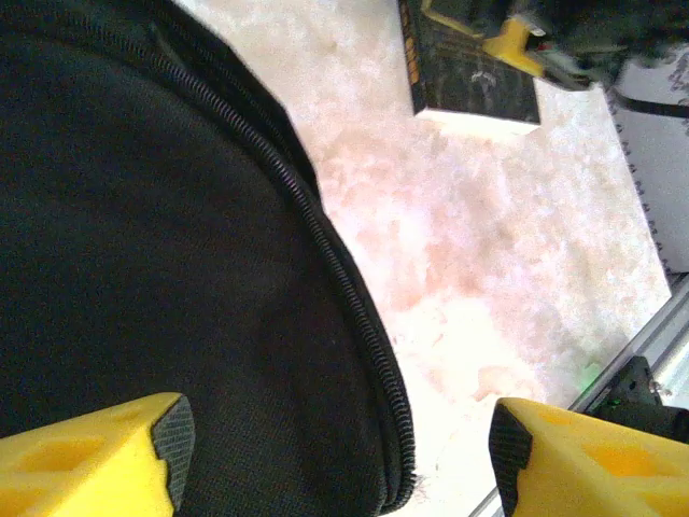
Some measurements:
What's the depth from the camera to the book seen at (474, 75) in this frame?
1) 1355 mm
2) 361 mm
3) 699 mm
2
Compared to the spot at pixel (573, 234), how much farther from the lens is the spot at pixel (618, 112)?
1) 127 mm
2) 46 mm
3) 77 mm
1
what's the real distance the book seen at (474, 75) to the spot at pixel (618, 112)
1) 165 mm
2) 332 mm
2
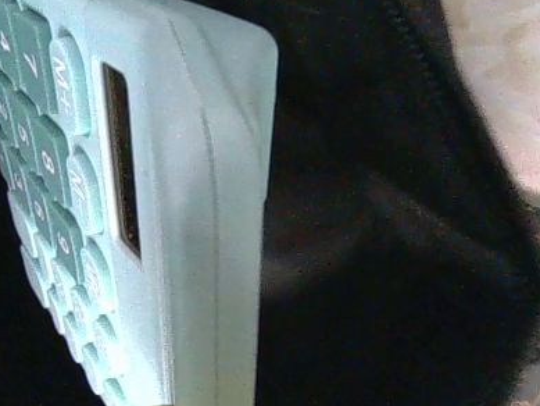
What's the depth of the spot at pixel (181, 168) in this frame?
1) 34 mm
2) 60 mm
2
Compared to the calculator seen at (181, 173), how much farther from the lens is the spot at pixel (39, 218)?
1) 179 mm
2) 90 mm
2
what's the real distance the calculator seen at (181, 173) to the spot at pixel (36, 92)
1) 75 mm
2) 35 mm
1
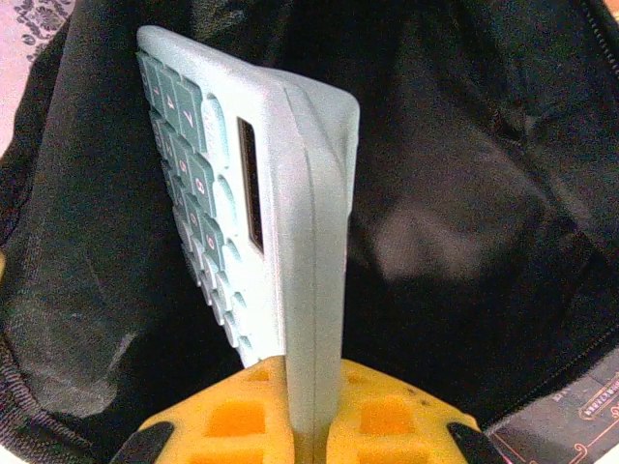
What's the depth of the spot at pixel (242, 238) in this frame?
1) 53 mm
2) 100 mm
2
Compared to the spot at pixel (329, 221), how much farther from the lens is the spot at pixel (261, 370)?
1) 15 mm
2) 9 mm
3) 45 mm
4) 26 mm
4
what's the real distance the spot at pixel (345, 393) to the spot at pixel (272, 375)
17 mm.
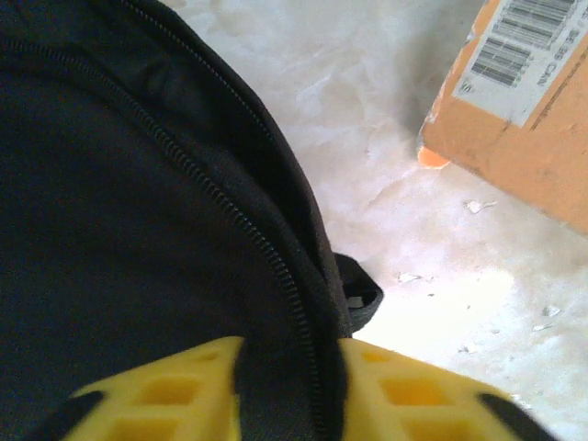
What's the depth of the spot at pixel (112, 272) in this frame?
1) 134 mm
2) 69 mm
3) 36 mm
1
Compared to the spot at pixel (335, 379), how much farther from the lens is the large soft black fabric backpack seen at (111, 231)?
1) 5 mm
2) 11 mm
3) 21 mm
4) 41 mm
4
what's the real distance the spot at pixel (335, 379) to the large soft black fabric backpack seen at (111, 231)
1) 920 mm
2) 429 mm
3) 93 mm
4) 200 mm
3
